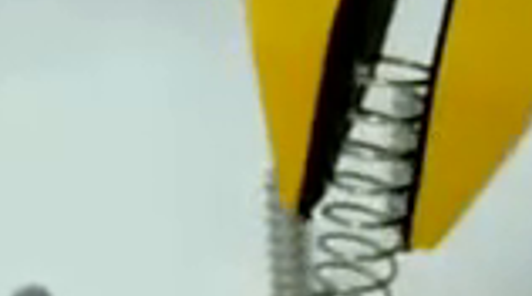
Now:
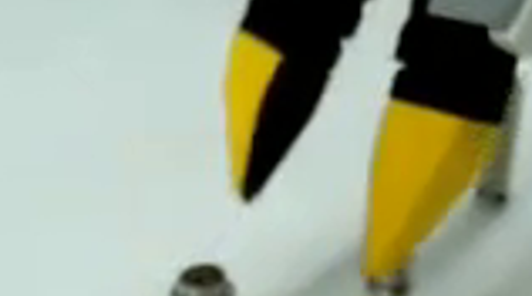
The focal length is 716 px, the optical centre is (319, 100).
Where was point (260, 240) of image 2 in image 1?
[202, 264]
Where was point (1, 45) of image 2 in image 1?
out of view
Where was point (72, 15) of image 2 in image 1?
[13, 49]
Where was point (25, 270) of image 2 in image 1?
out of view
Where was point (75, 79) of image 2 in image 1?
[17, 114]
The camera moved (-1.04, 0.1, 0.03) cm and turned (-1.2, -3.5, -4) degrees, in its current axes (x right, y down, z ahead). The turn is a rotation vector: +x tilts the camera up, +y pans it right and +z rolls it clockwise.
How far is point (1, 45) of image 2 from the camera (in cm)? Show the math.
Match in image 1: out of view, so can't triangulate
Estimated depth ~ 50.2 cm
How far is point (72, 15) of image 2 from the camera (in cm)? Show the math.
Match in image 1: (13, 49)
Lens distortion: too large to triangulate
Estimated depth ~ 58.7 cm
